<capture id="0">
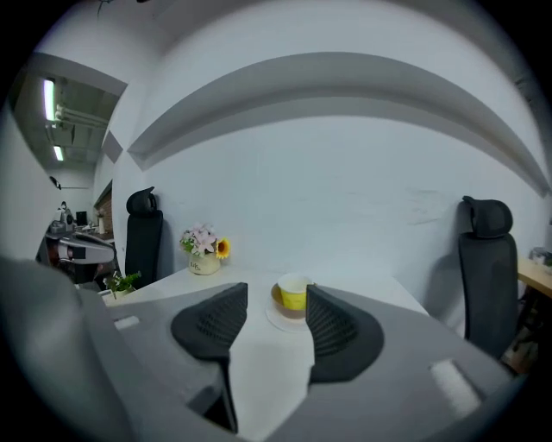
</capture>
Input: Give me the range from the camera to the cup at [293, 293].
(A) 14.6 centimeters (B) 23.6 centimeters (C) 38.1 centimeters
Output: B
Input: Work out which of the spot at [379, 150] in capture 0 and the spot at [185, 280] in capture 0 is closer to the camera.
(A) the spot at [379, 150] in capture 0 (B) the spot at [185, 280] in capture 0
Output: A
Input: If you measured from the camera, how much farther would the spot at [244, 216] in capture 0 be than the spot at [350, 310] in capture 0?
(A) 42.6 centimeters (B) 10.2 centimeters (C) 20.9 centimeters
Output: A
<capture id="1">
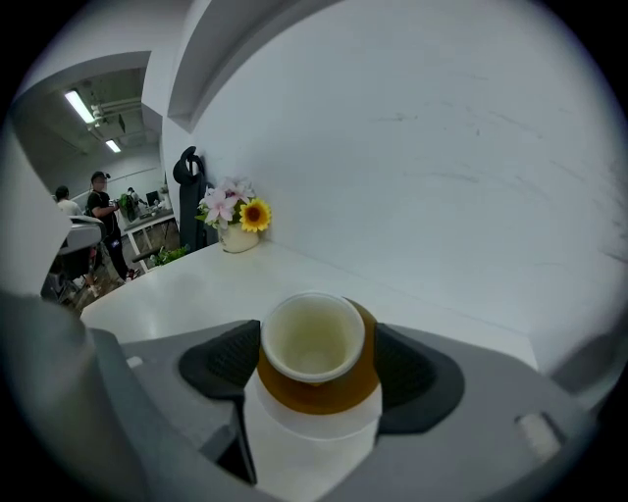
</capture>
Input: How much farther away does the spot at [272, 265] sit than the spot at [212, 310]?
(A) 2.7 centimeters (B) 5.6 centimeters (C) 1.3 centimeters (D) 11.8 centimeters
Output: D
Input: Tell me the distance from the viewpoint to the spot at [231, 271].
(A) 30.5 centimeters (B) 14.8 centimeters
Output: A
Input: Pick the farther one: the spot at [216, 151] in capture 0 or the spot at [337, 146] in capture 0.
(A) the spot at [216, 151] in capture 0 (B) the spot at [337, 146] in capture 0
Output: A
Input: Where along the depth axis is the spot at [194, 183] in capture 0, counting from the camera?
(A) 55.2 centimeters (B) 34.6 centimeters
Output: A
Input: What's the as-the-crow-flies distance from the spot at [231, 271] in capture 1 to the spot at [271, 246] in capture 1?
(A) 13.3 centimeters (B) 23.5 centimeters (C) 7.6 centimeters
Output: A
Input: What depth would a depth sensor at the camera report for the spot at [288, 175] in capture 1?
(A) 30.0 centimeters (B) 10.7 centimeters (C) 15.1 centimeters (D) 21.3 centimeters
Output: A
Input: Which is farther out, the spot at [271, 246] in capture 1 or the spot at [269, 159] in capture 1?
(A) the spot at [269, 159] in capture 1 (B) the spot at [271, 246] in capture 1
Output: B
